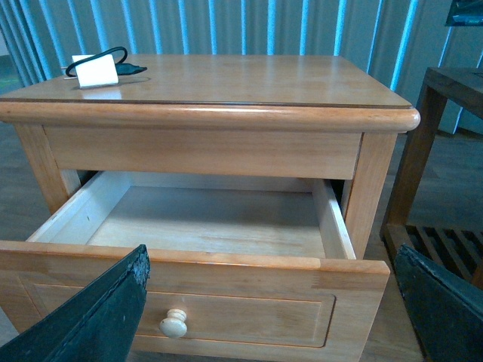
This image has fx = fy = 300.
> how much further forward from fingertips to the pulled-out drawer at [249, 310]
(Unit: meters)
0.107 m
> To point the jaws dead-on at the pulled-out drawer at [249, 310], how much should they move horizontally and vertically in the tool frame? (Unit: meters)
0.001 m to the left / 0.171 m down
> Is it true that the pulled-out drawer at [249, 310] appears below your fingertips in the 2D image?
yes
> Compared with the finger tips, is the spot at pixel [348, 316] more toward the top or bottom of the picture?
bottom
